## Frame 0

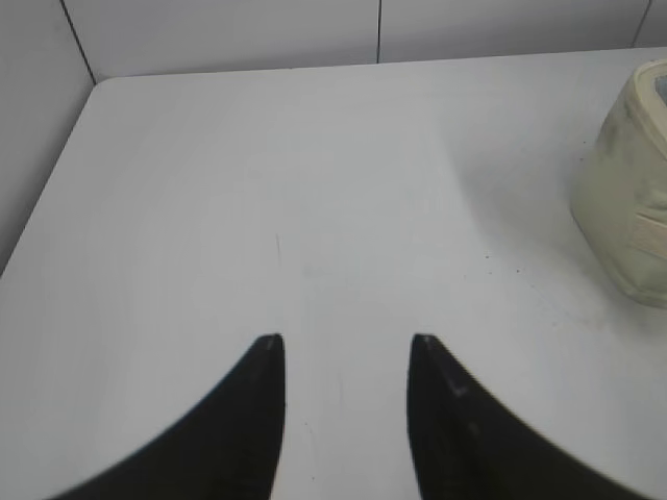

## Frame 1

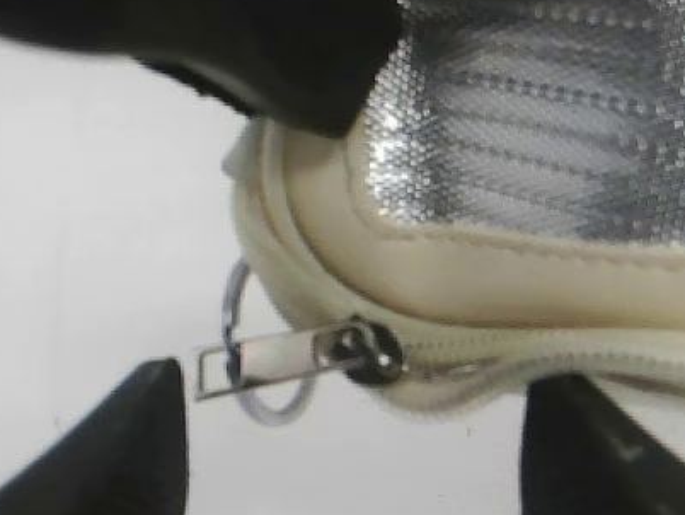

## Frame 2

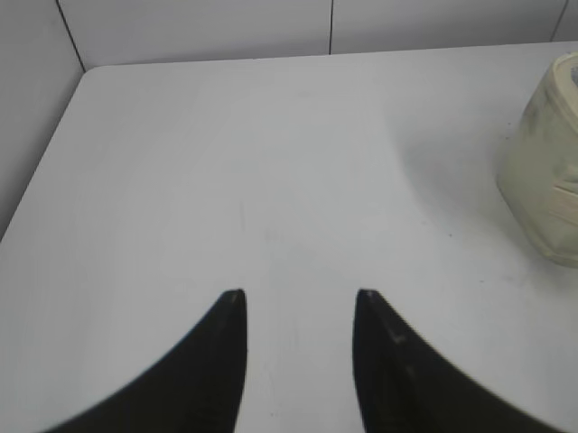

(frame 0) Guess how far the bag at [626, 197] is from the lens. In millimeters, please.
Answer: 380 mm
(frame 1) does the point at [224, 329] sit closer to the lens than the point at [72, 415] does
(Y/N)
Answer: Y
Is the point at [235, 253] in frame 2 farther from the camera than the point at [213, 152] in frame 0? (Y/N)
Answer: N
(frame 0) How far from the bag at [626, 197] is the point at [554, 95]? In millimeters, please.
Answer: 286 mm
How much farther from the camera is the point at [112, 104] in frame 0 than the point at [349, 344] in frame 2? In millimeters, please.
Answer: 284 mm
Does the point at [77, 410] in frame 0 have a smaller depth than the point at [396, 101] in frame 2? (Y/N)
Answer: Y
